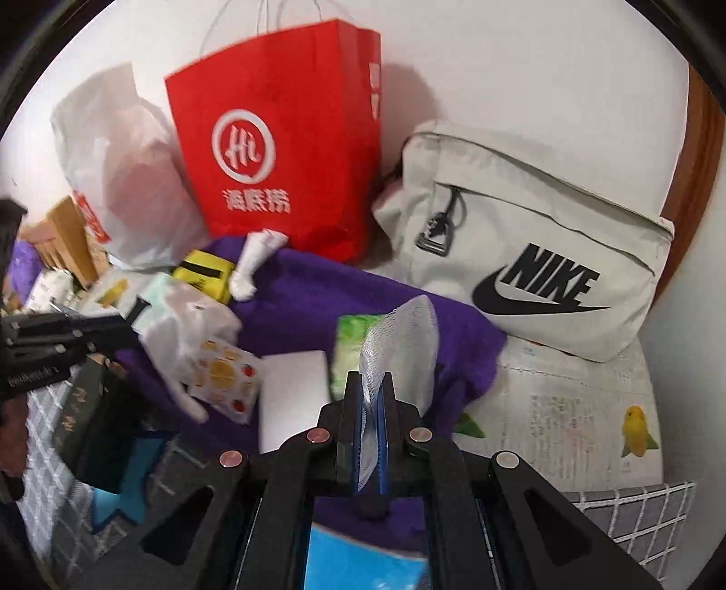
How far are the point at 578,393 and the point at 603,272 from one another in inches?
4.77

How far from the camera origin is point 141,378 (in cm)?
18.2

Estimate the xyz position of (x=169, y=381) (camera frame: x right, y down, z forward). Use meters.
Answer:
(-0.178, 0.064, 0.197)

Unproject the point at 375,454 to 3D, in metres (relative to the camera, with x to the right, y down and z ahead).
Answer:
(0.003, 0.066, 0.115)

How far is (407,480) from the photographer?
63 mm

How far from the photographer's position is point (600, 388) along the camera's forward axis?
0.704 feet

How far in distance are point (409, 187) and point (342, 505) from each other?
27.2 centimetres

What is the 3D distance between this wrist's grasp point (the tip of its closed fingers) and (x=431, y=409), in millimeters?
92

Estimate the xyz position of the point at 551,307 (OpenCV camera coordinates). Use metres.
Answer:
(0.166, -0.002, 0.216)

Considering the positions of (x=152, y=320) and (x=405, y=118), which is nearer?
(x=152, y=320)

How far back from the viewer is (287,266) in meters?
0.30

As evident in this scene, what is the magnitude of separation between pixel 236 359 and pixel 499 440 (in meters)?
0.22

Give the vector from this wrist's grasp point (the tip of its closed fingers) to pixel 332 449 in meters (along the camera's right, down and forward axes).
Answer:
(-0.012, 0.005, -0.055)

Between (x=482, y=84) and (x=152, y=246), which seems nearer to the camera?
(x=482, y=84)

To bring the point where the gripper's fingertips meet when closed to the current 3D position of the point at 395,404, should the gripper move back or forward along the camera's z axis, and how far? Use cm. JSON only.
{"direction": "back", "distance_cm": 3.6}

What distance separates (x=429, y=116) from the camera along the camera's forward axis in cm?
28.2

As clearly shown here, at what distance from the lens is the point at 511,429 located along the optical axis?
0.653ft

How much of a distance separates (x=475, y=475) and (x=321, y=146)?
0.26 metres

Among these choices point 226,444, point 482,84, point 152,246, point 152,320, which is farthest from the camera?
point 152,246

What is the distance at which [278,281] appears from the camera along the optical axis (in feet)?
1.01

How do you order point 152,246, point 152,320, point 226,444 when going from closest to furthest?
1. point 226,444
2. point 152,320
3. point 152,246

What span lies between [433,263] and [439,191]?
2.64 inches

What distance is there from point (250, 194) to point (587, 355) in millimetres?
414

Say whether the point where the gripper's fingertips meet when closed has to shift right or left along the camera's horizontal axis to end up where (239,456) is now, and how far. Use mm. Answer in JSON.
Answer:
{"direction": "left", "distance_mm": 36}

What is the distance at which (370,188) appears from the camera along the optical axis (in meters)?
0.30

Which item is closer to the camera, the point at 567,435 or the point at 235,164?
the point at 567,435

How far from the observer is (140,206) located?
262 millimetres
